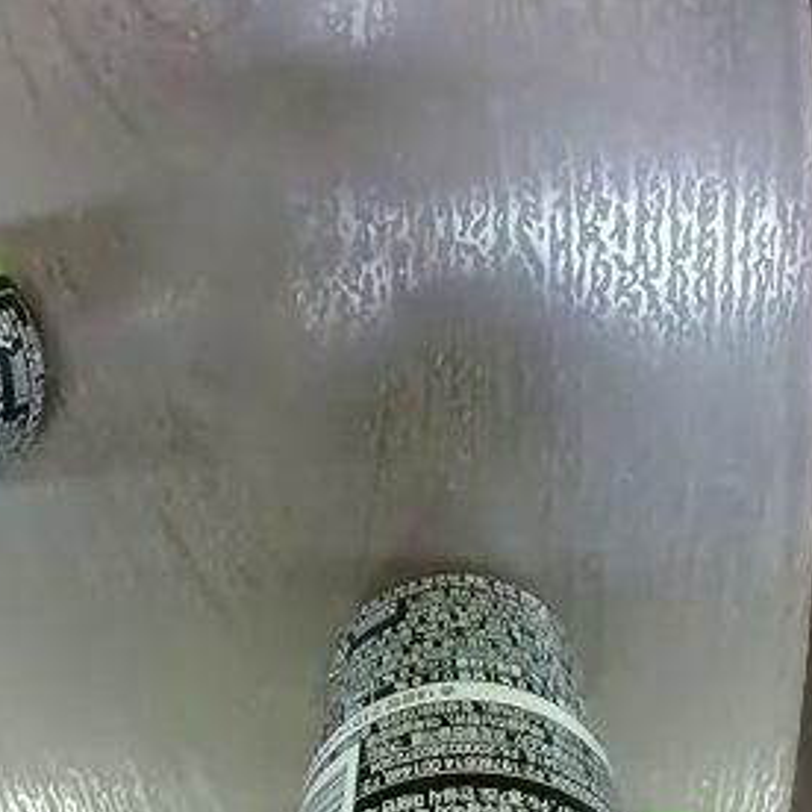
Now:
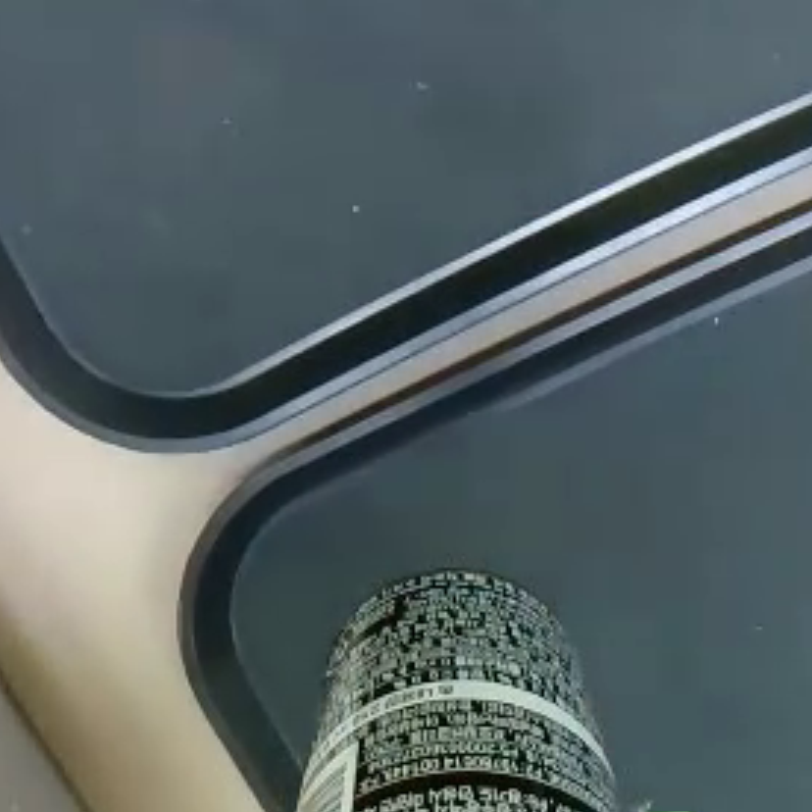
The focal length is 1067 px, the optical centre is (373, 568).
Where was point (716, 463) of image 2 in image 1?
out of view
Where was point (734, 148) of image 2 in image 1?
out of view
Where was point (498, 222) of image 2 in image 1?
out of view
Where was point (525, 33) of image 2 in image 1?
out of view
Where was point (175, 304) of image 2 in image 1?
out of view
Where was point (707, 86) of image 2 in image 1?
out of view
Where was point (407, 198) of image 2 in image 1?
out of view
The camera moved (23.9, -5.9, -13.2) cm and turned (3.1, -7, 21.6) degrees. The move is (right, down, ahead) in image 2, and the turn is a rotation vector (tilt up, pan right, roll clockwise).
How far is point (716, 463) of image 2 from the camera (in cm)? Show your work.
Same point in image 1: out of view, so can't triangulate
Depth by eye ~ 29.9 cm
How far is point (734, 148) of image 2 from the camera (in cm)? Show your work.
Same point in image 1: out of view, so can't triangulate
Depth by eye ~ 26.9 cm
